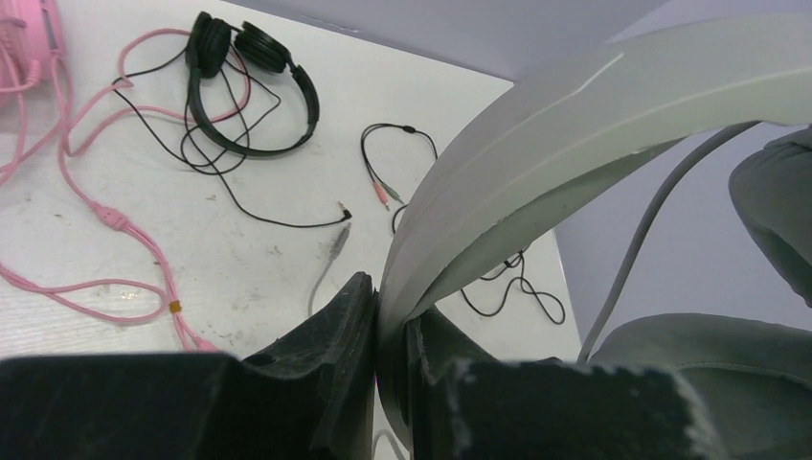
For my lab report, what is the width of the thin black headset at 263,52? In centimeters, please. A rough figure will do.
16 cm.

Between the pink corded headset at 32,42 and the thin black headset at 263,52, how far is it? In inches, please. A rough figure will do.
9 in.

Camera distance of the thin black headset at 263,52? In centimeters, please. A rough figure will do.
51 cm.

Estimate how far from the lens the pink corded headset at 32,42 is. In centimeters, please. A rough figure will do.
35 cm.

